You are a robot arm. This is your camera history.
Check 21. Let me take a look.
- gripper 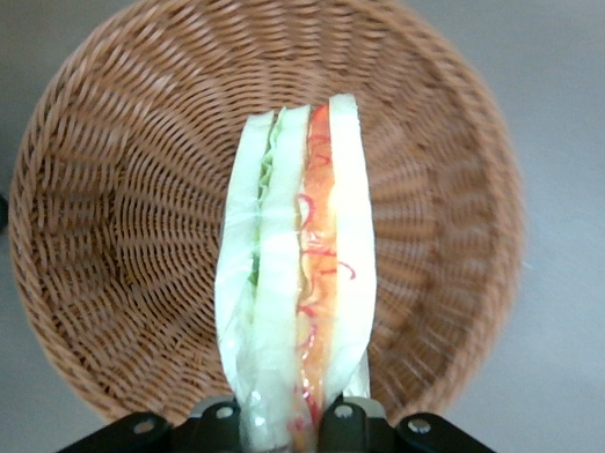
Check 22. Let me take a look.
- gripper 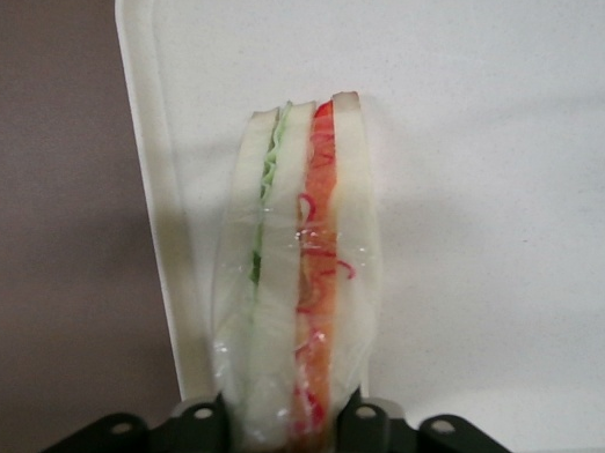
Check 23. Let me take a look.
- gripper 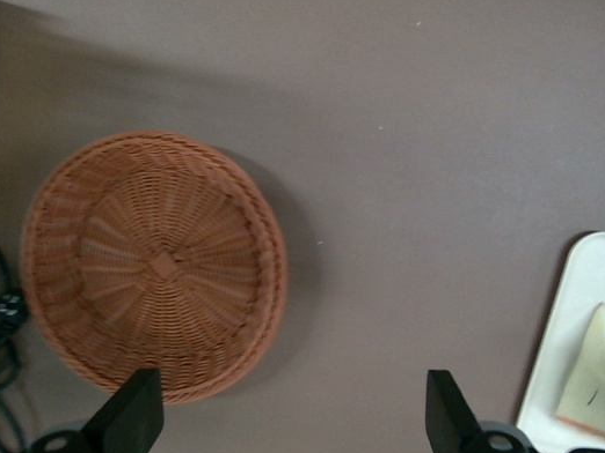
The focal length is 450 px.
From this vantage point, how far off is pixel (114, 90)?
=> 525 mm.
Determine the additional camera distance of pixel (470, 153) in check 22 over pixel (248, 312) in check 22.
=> 63 mm.
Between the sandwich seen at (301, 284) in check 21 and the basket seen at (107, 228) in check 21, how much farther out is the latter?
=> 177 mm.
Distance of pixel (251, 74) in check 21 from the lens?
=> 293 mm.
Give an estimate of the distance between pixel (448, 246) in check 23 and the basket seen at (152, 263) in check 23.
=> 333 mm.
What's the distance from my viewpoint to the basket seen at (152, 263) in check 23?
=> 520 mm.
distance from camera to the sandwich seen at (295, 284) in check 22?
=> 130 mm.
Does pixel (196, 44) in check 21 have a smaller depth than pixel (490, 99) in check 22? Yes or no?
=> No.
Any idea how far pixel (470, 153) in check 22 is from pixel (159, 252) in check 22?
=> 148 mm.
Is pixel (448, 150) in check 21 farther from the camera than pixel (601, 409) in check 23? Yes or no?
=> No.
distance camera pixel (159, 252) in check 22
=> 212 mm.
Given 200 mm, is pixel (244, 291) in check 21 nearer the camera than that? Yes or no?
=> Yes.
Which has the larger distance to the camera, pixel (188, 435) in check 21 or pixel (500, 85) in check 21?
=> Pixel (500, 85) in check 21.
